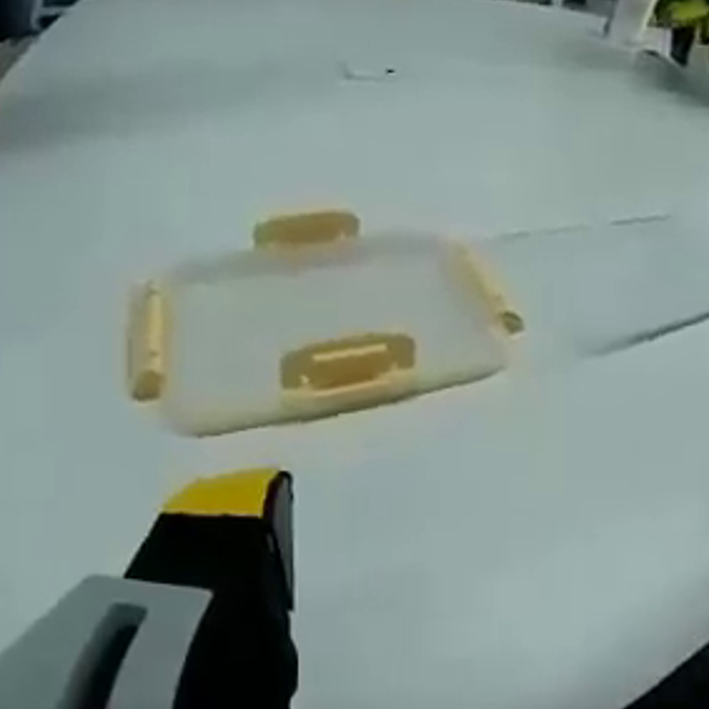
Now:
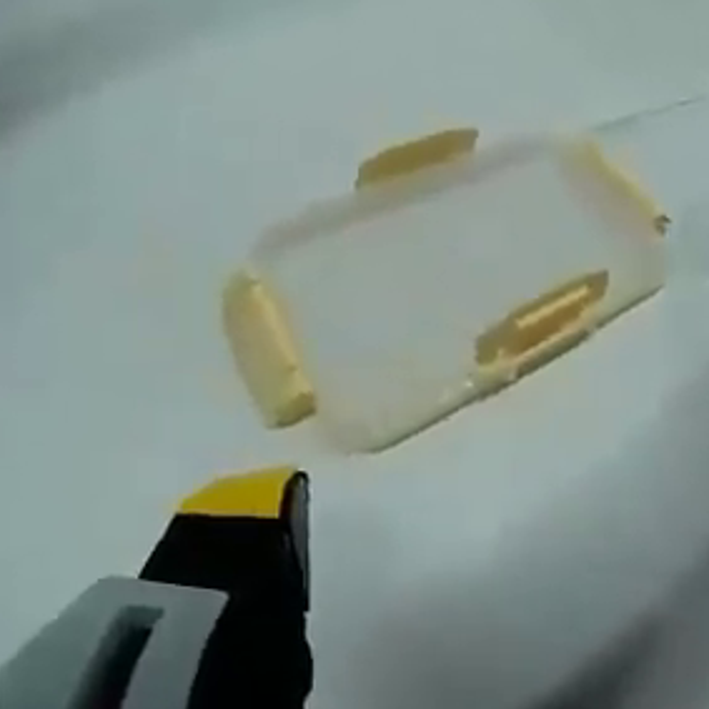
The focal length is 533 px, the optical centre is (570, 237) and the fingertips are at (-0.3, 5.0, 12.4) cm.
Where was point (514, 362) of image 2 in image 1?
[319, 394]
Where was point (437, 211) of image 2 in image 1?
[316, 279]
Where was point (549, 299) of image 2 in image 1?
[345, 345]
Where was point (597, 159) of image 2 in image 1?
[465, 258]
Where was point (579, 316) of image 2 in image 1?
[387, 374]
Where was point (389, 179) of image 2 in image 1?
[283, 246]
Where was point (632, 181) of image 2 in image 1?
[487, 279]
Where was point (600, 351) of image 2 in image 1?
[411, 410]
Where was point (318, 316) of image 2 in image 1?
[194, 332]
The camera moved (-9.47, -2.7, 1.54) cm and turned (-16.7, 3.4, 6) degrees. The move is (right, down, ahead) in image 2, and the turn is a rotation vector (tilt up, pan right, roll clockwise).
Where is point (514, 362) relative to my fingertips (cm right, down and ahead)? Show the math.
Same point in image 1: (319, 394)
Lens distortion: too large to triangulate
Depth by eye ≈ 19.2 cm
Right of the camera = (x - centre x) * depth / focal length = (514 - 570) * 19.2 / 533 = -2.0 cm
Down from the camera = (y - centre y) * depth / focal length = (362 - 237) * 19.2 / 533 = 4.5 cm
Offset = (right, down, depth) - fingertips = (-2.0, 4.5, 19.2) - (-0.3, 5.0, 12.4) = (-1.7, -0.5, 6.8) cm
Between the fingers? no
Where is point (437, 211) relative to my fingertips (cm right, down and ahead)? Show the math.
Same point in image 1: (316, 279)
Lens distortion: too large to triangulate
Depth by eye ≈ 24.8 cm
Right of the camera = (x - centre x) * depth / focal length = (437 - 570) * 24.8 / 533 = -6.2 cm
Down from the camera = (y - centre y) * depth / focal length = (211 - 237) * 24.8 / 533 = -1.2 cm
Offset = (right, down, depth) - fingertips = (-6.2, -1.2, 24.8) - (-0.3, 5.0, 12.4) = (-5.9, -6.2, 12.4) cm
Between the fingers? no
